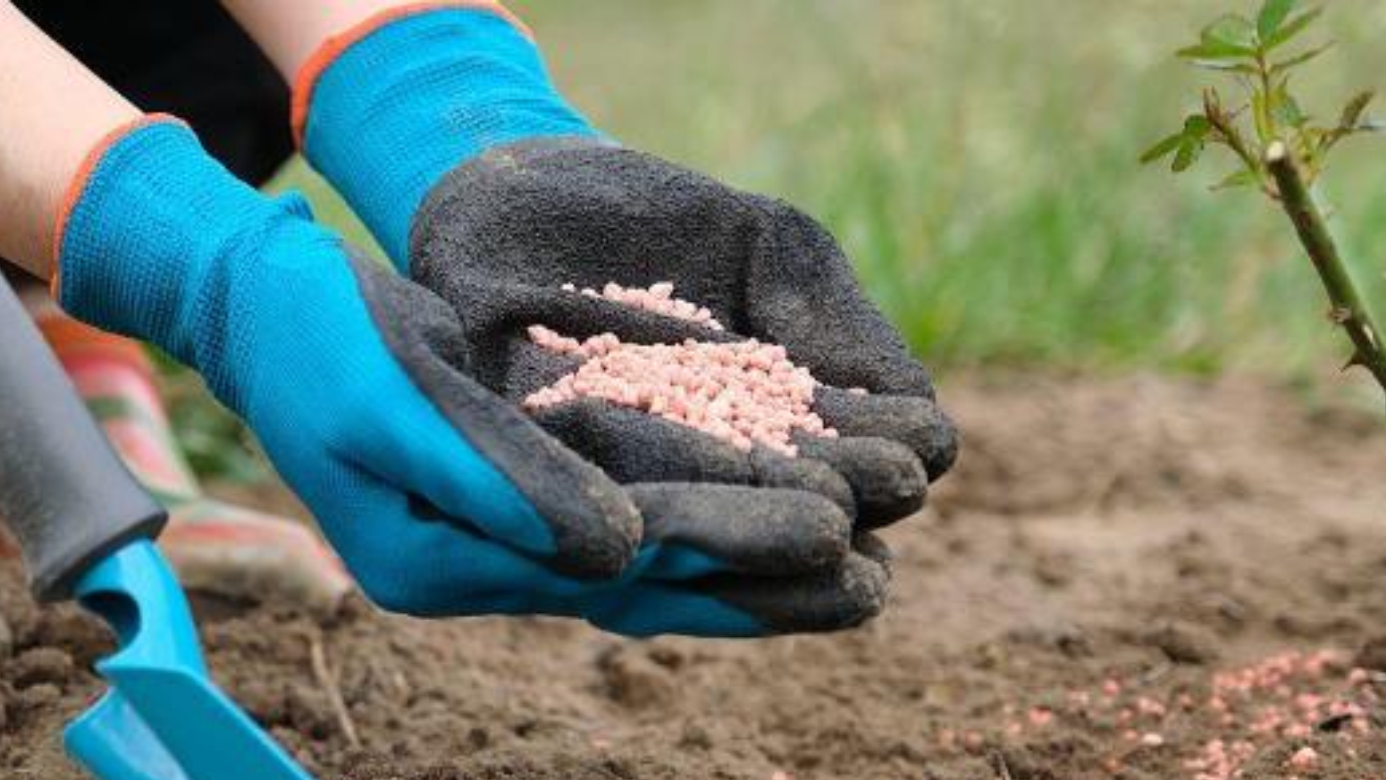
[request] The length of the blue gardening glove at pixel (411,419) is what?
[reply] About 0.222 metres.
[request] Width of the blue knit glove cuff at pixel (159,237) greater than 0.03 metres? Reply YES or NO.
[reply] YES.
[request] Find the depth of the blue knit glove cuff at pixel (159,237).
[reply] About 0.844 metres.
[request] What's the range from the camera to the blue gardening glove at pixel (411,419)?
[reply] About 0.786 metres.
